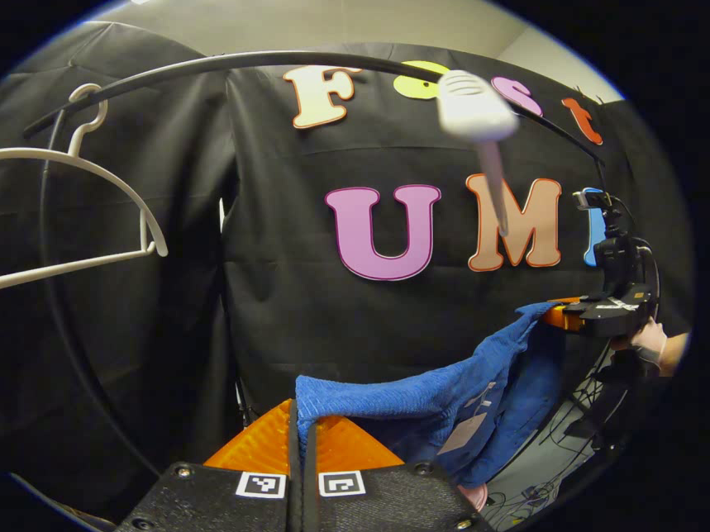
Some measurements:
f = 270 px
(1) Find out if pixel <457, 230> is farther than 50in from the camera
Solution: no
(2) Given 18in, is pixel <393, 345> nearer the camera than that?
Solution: no
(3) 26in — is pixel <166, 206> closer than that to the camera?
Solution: yes
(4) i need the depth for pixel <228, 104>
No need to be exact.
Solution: 26in, roughly.
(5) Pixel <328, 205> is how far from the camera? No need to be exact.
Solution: Somewhere near 28in.
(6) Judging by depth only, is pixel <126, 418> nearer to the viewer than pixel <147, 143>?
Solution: yes
